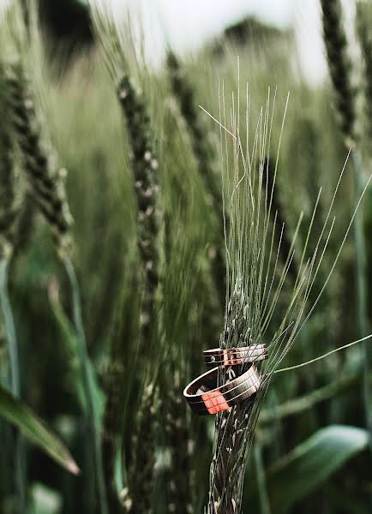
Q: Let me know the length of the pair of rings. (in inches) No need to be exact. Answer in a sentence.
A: Measured along its longest side, the pair of rings is about 1 in.
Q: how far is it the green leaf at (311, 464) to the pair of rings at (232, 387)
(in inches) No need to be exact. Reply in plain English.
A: Straight-line distance, the green leaf at (311, 464) to the pair of rings at (232, 387): 7 in.
